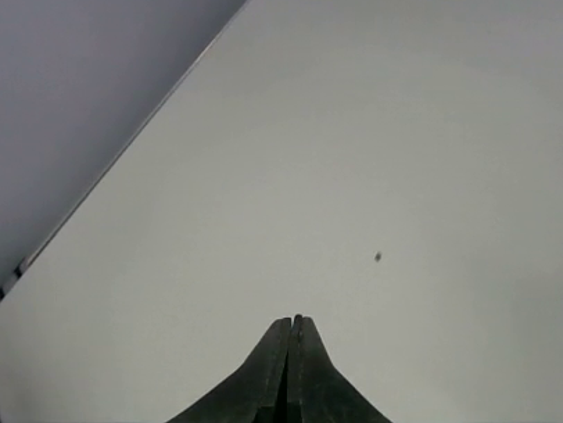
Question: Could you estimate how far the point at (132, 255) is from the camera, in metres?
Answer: approx. 0.476 m

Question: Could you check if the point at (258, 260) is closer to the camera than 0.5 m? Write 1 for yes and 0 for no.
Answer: 1

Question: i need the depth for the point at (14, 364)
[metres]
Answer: approx. 0.494 m

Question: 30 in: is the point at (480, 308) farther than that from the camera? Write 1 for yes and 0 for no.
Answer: 0

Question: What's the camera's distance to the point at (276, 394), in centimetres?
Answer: approx. 9.0 cm

